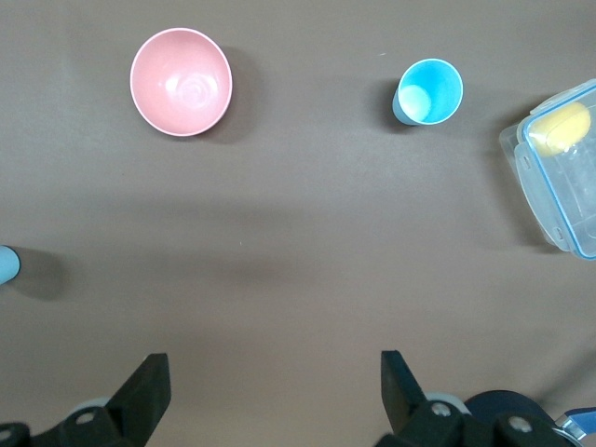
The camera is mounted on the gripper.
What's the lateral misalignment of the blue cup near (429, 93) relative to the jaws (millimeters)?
Roughly 191mm to the right for the blue cup near (429, 93).

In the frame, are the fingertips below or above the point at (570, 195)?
In the frame, the fingertips are below the point at (570, 195).

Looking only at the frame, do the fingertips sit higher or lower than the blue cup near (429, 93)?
In the frame, the fingertips appear lower than the blue cup near (429, 93).

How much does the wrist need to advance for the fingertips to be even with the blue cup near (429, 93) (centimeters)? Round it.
Roughly 35cm ahead of the tips.

